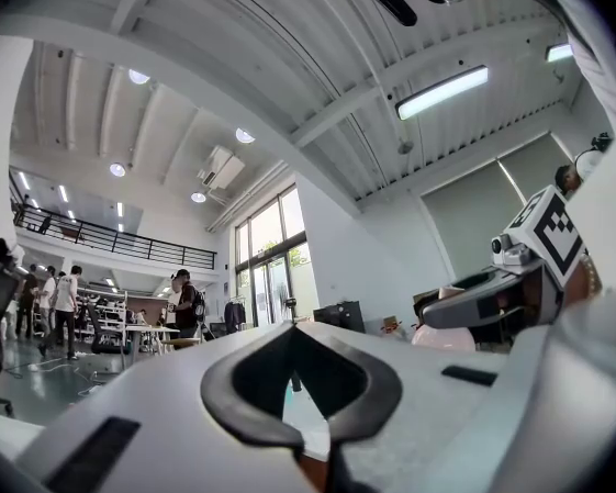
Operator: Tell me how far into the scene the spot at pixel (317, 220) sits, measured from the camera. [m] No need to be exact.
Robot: The spot at pixel (317, 220) sits about 3.8 meters away.
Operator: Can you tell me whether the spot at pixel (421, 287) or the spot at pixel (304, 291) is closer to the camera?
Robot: the spot at pixel (421, 287)
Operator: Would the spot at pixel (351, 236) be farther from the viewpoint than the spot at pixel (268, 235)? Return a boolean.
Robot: False
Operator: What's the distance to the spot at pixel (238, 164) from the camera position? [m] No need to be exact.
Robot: Estimated at 4.6 meters.
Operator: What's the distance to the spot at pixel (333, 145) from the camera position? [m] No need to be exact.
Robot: The camera is 1.9 meters from the spot at pixel (333, 145).
